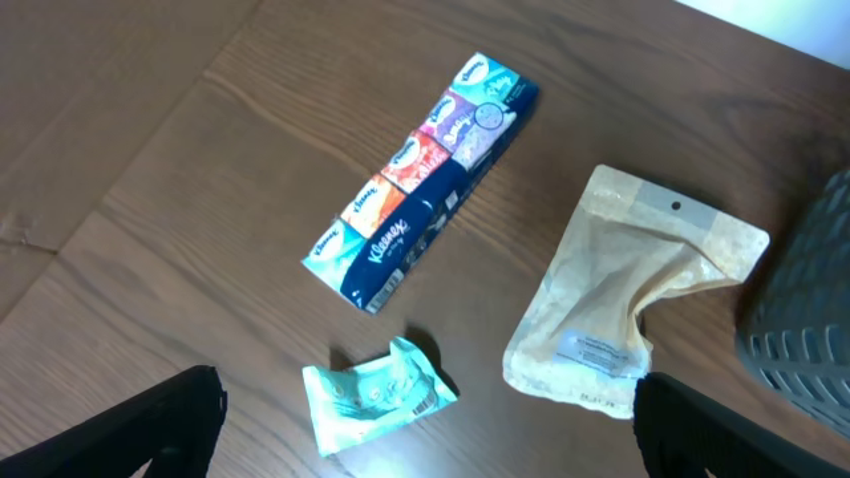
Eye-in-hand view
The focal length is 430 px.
Estimate how far the teal packet sits to the left or right of the gripper tips. Tell me briefly.
About 5.3cm left.

What's the horizontal offset of the beige pouch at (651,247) from the tool tip in this view? Tell me briefly.
About 19.5cm right, I think.

Along the tool's pointing axis, how far past the tip is the blue tissue pack at (359,263)? Tell me briefly.
About 25.7cm.

The blue tissue pack at (359,263), left or right of the fingertips, and how much? Tell me briefly.
About 5.9cm left.

